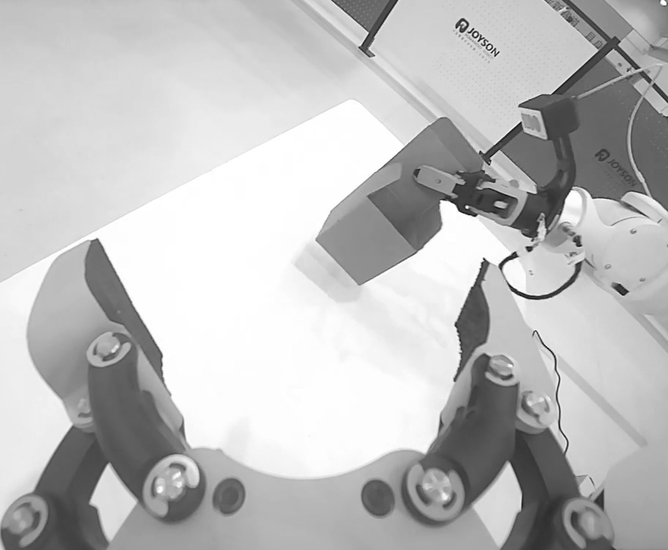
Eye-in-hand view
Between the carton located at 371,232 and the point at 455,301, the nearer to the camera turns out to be the carton located at 371,232.
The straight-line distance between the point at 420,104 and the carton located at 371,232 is 292.2cm.
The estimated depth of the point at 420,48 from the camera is 278.9cm.
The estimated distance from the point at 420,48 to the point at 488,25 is 53.2cm.
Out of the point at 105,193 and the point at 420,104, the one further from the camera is the point at 420,104.
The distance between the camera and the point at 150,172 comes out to 112.5cm.
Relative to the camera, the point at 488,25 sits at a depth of 249.0cm.
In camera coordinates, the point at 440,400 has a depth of 48.2cm.
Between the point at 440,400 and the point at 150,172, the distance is 112.8cm.
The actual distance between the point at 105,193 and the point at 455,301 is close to 102.7cm.
